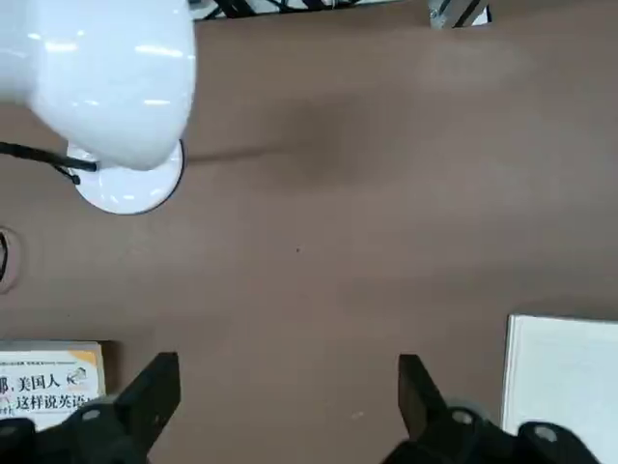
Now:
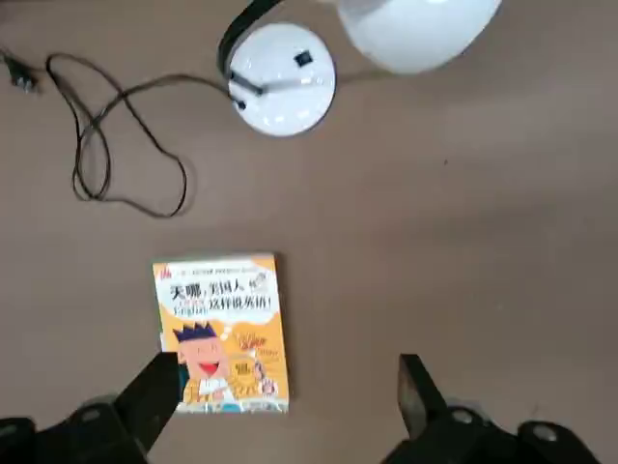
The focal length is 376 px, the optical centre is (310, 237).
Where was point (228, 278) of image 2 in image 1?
[41, 373]
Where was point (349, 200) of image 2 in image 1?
[192, 287]
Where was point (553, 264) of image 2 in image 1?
hidden
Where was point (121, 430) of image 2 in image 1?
on the gripper
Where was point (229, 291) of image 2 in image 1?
[42, 388]
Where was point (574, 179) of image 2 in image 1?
[432, 276]
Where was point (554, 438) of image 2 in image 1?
on the gripper
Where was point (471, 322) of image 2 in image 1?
[328, 433]
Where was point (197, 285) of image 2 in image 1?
[4, 379]
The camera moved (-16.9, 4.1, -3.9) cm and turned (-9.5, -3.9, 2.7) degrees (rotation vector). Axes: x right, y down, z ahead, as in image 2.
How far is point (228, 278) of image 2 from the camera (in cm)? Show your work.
In image 1: (41, 373)
Lens distortion: small
With the camera's turn undone = (41, 373) rotated by (9.5, 3.9, -2.7) degrees = (93, 312)
Shift in x = 93 − 228 = -135 px
Pixels from centre = 93 − 310 = -217 px
Depth = (focal length × move right − pixels from centre × move ahead) / shift = (376 × (-16.9) − (-217) × (-3.9)) / (-135) = (-6354.4 − 846.3) / (-135) = -7200.7 / (-135) = 53.3 cm
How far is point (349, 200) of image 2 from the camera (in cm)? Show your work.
In image 1: (192, 287)
Lens distortion: small
With the camera's turn undone = (192, 287) rotated by (9.5, 3.9, -2.7) degrees = (222, 229)
Shift in x = 222 − 349 = -127 px
Pixels from centre = 222 − 310 = -88 px
Depth = (focal length × move right − pixels from centre × move ahead) / shift = (376 × (-16.9) − (-88) × (-3.9)) / (-127) = (-6354.4 − 343.2) / (-127) = -6697.6 / (-127) = 52.7 cm
